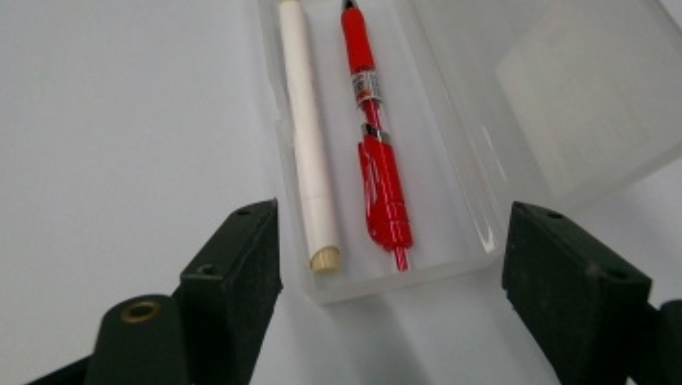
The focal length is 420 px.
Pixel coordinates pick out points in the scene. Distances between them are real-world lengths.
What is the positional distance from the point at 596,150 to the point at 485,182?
6.0 cm

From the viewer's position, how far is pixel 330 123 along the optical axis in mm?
191

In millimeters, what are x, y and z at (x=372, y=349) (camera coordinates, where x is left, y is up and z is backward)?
(-11, -56, -147)

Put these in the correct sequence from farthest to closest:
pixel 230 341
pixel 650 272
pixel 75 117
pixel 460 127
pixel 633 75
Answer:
pixel 75 117
pixel 460 127
pixel 650 272
pixel 633 75
pixel 230 341

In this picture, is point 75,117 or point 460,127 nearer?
point 460,127

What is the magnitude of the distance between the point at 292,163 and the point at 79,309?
102 mm

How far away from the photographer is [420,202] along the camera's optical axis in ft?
0.56

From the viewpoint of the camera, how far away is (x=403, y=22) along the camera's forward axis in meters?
0.21

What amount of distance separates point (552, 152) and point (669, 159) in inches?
1.36

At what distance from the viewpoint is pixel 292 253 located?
0.17 metres

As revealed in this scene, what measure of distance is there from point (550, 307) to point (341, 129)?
0.13 metres

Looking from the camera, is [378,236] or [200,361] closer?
[200,361]

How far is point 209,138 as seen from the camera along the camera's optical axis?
194 mm

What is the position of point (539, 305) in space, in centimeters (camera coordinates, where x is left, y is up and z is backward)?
(-4.0, -2.3, -8.2)

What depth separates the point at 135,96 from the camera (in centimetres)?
21.0

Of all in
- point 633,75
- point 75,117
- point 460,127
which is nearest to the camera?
point 633,75

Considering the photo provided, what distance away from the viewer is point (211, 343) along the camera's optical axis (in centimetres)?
7.0

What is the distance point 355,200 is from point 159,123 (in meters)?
0.10

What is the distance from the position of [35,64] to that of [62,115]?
0.04 metres

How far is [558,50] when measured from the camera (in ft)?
0.40

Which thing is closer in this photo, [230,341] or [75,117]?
[230,341]

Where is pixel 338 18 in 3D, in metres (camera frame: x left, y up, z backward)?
(0.001, 0.092, -0.220)

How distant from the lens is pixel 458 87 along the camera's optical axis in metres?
0.19
